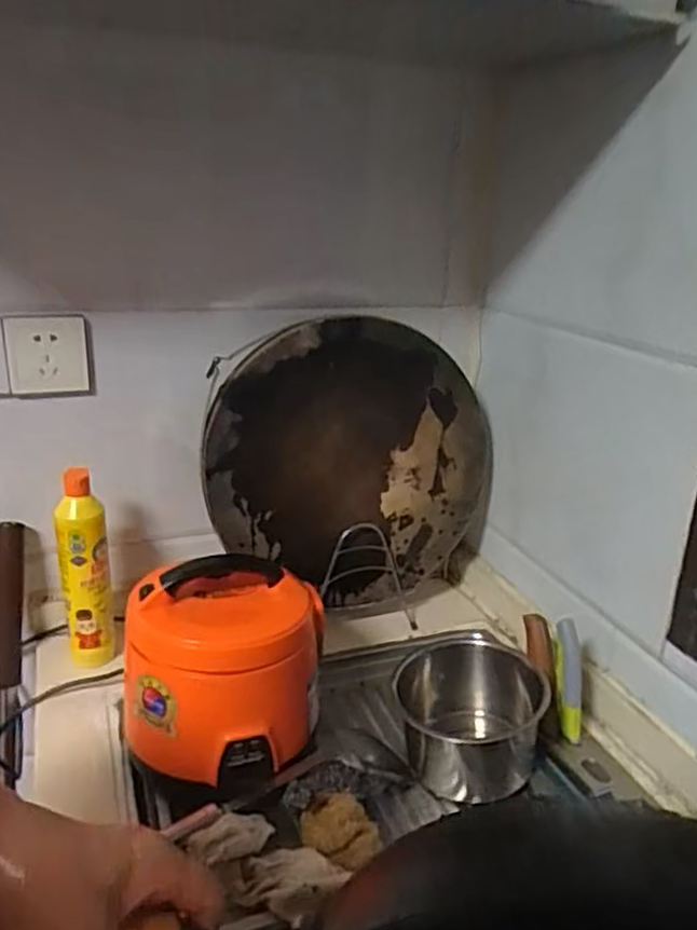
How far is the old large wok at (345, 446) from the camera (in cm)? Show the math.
Opposite edges: (351, 316), (351, 611)
True span ≈ 38.2 cm
Span in the image = 611 - 316 = 295 px
Focal length ≈ 740 px
Distance from the camera = focal length · true span / span in the image = 740 · 38.2 / 295 = 95.8 cm
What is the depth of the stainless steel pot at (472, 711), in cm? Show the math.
Opposite edges: (472, 637), (472, 805)
True span ≈ 17.4 cm
Span in the image = 805 - 637 = 168 px
Distance from the camera = focal length · true span / span in the image = 740 · 17.4 / 168 = 76.6 cm
